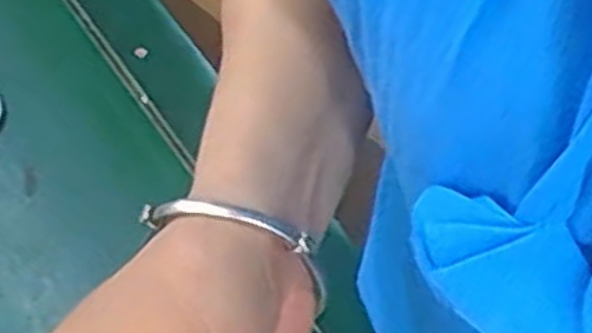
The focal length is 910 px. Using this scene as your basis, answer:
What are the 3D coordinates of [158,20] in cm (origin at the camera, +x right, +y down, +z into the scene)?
(-9.8, -10.5, 65.7)

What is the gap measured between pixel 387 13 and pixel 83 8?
0.47 meters

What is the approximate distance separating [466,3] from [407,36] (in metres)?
0.03

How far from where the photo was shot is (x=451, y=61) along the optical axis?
0.681ft

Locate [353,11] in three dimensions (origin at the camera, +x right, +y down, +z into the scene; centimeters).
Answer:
(1.5, -4.1, 24.0)

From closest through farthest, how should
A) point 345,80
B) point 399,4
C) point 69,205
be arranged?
point 399,4 → point 345,80 → point 69,205

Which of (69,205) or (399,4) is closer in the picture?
(399,4)

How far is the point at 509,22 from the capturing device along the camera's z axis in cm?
19.2

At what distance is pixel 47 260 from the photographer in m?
0.55

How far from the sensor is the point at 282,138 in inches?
11.23

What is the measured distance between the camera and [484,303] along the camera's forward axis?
9.00 inches

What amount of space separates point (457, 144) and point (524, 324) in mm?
49

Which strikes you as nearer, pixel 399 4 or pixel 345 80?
pixel 399 4

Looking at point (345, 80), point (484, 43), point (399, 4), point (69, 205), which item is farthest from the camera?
point (69, 205)

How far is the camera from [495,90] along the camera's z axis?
0.20 m

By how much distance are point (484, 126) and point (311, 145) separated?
0.291 ft

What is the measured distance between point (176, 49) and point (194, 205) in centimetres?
39.5

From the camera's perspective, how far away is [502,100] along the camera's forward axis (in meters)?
0.20

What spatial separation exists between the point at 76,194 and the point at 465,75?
0.42 m

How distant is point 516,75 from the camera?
0.651 ft

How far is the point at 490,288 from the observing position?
0.743 feet

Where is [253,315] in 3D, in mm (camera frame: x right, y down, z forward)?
(-11, 39, 238)
